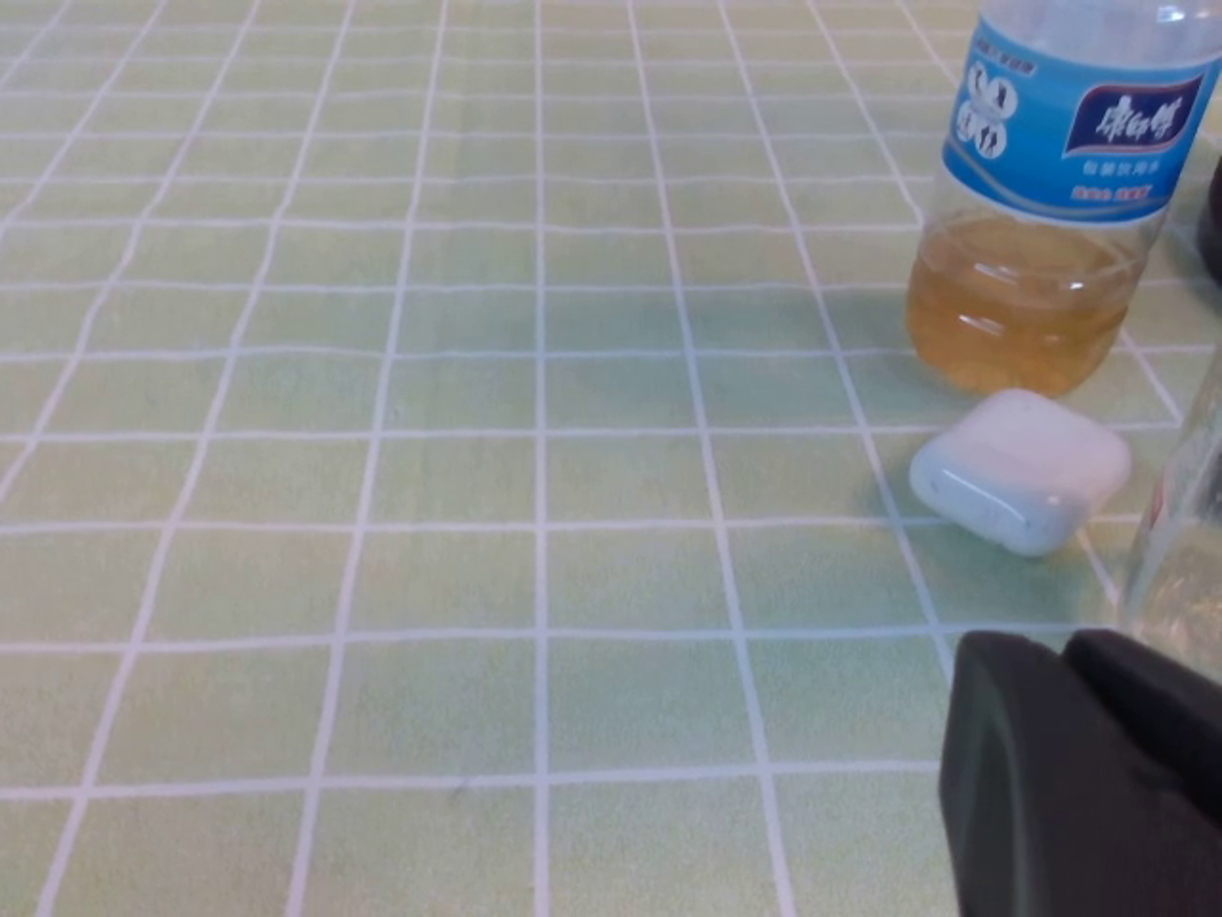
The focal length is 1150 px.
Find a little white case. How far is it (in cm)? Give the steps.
Pixel: (1022, 470)
Opposite edges: (948, 430), (1092, 509)
Apparent size = √((1092 − 948)² + (509 − 430)²) = 164 px
Real size ≈ 4.1 cm
Distance from the camera = focal length × real size / apparent size = 1150 × 4.1 / 164 = 28.8 cm
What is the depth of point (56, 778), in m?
0.248
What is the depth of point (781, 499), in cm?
31.9
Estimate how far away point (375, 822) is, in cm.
24.1
